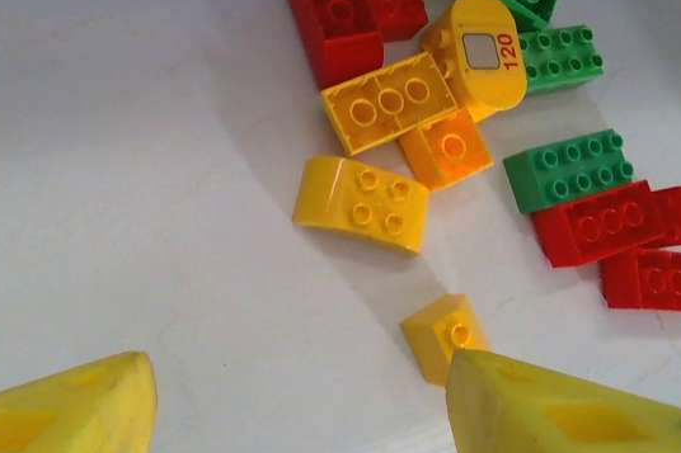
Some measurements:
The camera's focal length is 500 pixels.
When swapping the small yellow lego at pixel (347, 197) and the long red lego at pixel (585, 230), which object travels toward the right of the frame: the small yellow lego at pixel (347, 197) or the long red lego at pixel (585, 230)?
the small yellow lego

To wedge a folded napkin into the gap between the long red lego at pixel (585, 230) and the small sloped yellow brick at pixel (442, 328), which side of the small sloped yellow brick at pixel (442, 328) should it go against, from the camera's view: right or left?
right

